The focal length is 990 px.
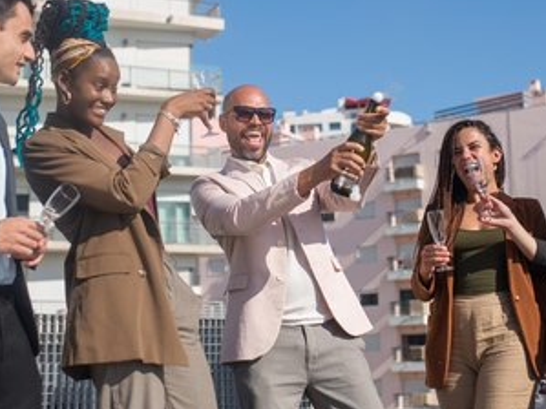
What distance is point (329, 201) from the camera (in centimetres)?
364

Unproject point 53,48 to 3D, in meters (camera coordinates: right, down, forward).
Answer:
(-0.72, -0.51, 3.26)

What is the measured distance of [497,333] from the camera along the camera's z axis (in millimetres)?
3613

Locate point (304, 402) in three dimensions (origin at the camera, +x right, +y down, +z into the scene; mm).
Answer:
(184, 1166, 5927)

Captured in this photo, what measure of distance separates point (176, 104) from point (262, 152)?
2.30 ft

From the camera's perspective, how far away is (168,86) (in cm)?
3636

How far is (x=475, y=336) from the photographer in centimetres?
365

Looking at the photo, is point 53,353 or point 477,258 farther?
point 53,353

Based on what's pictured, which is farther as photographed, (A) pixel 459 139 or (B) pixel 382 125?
(A) pixel 459 139

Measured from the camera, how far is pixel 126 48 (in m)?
36.7

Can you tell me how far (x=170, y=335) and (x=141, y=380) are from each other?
0.50ft

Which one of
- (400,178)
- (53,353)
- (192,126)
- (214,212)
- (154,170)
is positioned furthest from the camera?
(400,178)

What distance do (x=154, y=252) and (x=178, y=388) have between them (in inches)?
16.1

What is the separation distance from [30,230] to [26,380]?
0.43 meters

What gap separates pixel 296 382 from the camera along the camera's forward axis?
3.40 metres

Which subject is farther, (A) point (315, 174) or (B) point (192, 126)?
(B) point (192, 126)

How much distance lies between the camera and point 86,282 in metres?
2.94

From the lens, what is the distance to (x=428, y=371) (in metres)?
3.80

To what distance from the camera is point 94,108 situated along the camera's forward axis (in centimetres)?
316

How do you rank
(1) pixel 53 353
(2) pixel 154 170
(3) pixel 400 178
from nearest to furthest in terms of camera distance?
1. (2) pixel 154 170
2. (1) pixel 53 353
3. (3) pixel 400 178

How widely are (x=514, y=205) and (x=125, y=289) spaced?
1.81 m

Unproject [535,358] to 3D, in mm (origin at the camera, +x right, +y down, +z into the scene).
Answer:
(948, 555, 3597)

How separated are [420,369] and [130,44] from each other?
24005 mm
